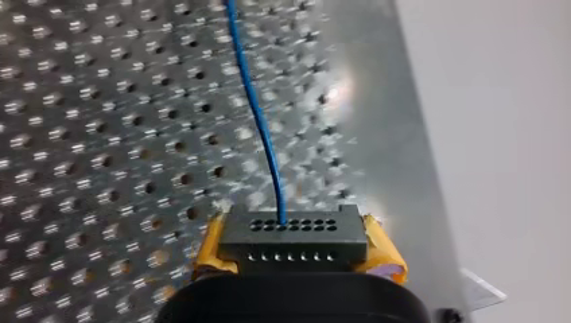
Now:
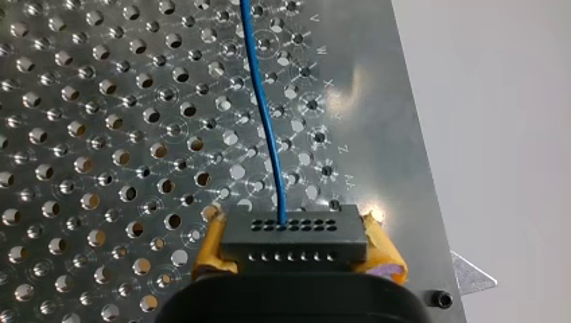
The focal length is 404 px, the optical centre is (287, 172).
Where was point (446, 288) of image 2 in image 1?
[456, 305]
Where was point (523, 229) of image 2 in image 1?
[530, 244]
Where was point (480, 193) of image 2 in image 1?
[488, 210]
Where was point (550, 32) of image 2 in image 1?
[549, 55]
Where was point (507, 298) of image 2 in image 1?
[517, 311]
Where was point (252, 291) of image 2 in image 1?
on the gripper
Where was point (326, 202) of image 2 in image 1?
hidden
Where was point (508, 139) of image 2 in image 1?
[513, 158]
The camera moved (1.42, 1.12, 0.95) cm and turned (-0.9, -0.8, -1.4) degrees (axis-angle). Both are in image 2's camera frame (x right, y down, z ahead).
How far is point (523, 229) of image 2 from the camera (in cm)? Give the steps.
In image 1: (530, 244)
Lens distortion: small
Without the rotation = (530, 244) rotated by (0.9, 0.8, 1.4) degrees = (535, 244)
Disparity in y = 244 − 229 = 15 px
Pixels from centre = 244 − 172 = 72 px
Depth = (focal length × move down − pixels from centre × move ahead) / disparity = (404 × 1.12 − 72 × 0.95) / 15 = (452.48 − 68.4) / 15 = 384.08 / 15 = 25.6 cm
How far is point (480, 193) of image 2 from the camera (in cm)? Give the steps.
In image 1: (488, 210)
Lens distortion: small
Without the rotation = (488, 210) rotated by (0.9, 0.8, 1.4) degrees = (494, 209)
Disparity in y = 209 − 193 = 16 px
Pixels from centre = 209 − 172 = 37 px
Depth = (focal length × move down − pixels from centre × move ahead) / disparity = (404 × 1.12 − 37 × 0.95) / 16 = (452.48 − 35.15) / 16 = 417.33 / 16 = 26.1 cm
